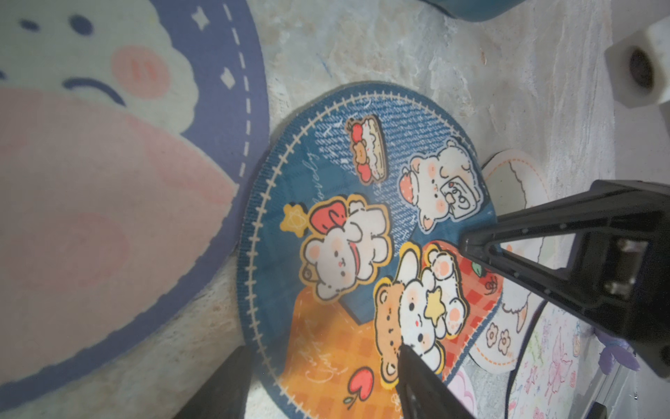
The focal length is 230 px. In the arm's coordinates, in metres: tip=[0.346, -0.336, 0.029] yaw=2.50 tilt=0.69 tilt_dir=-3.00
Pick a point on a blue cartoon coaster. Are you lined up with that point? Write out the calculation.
Blue cartoon coaster: at (357, 280)
Going straight down, the gripper lands at: (312, 332)
Gap right in the image ≈ 0.025 m
Gap up in the image ≈ 0.020 m
Image right, in the arm's axes = (cos(yaw), sin(yaw)) = (cos(2.50), sin(2.50)) = (-0.801, 0.598)
Image up, in the arm's axes = (-sin(yaw), cos(yaw)) = (-0.598, -0.801)
Move = gap right * image right + gap up * image up = 0.025 * (-0.801, 0.598) + 0.020 * (-0.598, -0.801) = (-0.032, -0.001) m
Goal = tip + move = (0.346, -0.336) + (-0.032, -0.001) = (0.314, -0.337) m
Length of the move = sqrt((-0.032)^2 + (-0.001)^2) = 0.032 m
Lined up (within 0.02 m)? 0.032 >= 0.02, so no
